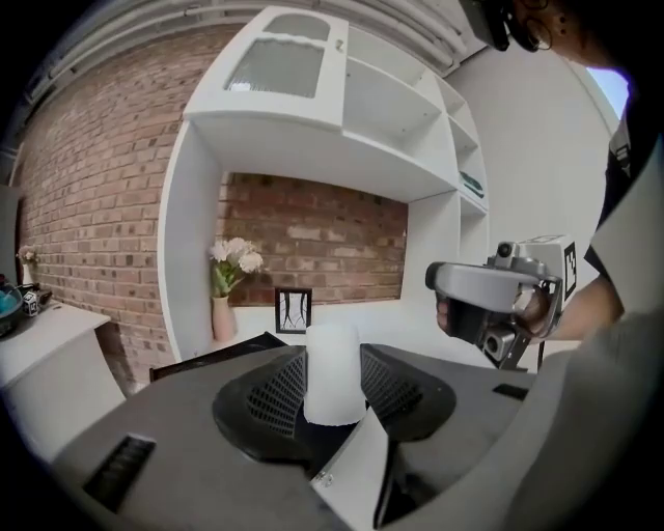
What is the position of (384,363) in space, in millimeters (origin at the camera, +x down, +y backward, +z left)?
(49, -69, -26)

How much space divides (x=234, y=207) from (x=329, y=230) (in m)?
0.350

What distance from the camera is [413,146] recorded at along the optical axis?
0.510m

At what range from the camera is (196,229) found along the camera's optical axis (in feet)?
0.923

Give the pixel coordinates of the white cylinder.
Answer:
(333,366)

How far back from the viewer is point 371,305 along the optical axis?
1.938ft

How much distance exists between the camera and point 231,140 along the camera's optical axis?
0.815 ft

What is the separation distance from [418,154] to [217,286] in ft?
2.735

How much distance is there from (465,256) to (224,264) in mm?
895

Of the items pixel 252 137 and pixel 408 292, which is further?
pixel 408 292

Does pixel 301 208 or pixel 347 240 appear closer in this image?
pixel 301 208

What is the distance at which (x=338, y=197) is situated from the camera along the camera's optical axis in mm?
585

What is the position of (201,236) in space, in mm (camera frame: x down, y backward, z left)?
(-68, -312, 318)

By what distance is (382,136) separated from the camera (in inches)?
21.11

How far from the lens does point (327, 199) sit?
0.571 metres

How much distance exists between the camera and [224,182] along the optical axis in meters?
0.442

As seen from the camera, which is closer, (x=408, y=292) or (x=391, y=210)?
(x=408, y=292)

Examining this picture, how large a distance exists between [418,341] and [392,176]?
1.743ft
